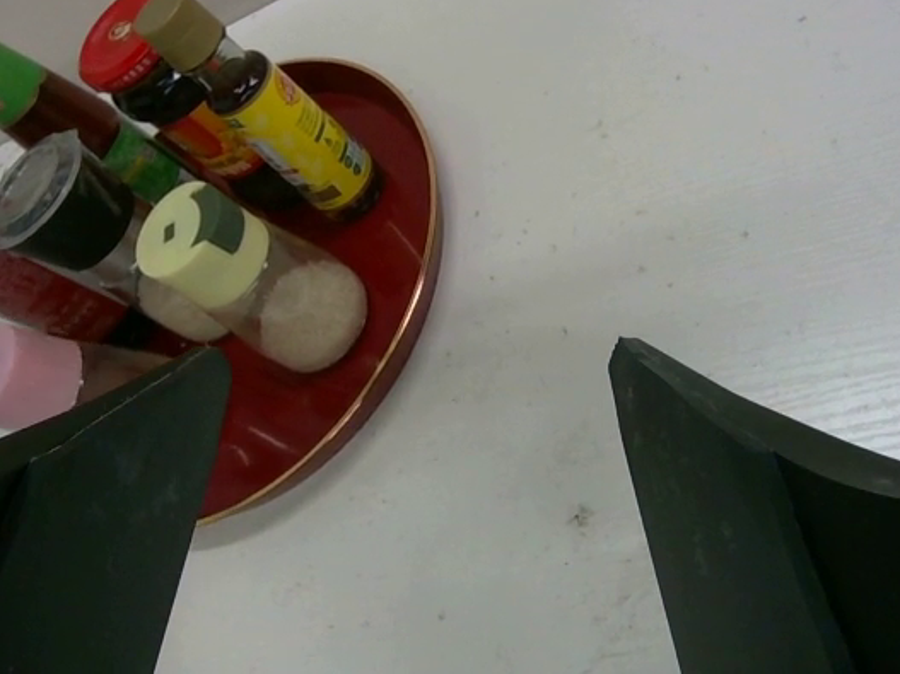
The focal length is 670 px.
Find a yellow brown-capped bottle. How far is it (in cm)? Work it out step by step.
Pixel: (294, 135)
Edges: (236, 128), (285, 76)
Apparent size = sqrt((285 - 236)^2 + (128 - 76)^2) = 71 px
True size ≈ 3.4 cm
Distance from the camera = focal length * true size / apparent size = 670 * 3.4 / 71 = 32.1 cm
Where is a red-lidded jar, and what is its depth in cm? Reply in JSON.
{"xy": [151, 92], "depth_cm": 32.5}
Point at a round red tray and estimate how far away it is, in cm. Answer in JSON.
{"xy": [287, 422], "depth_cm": 34.5}
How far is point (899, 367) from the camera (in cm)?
23.9
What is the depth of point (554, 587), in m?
0.259
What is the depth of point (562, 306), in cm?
31.0
